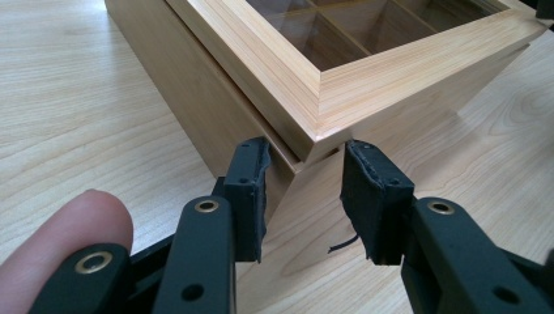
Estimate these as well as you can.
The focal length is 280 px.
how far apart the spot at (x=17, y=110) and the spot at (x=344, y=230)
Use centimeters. about 20.6 cm
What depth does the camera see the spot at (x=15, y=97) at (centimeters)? about 17.0 cm
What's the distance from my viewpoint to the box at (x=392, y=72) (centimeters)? about 10.7 cm
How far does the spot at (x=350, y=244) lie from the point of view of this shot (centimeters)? about 16.8 cm
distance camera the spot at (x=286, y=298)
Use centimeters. about 14.3 cm
